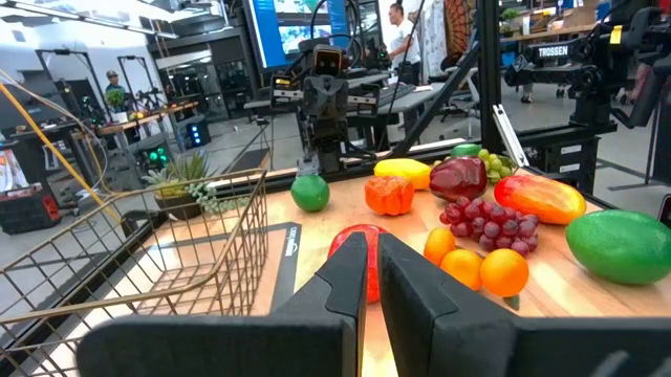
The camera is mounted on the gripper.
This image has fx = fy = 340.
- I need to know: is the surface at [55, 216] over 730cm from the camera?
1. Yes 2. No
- 2
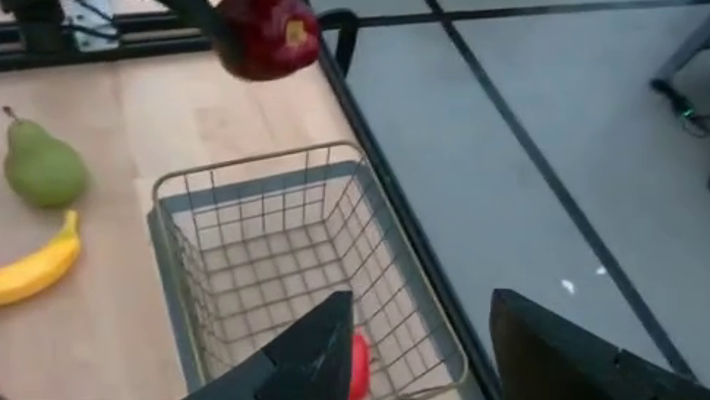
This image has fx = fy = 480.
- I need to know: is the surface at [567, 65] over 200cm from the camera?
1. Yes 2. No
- 1
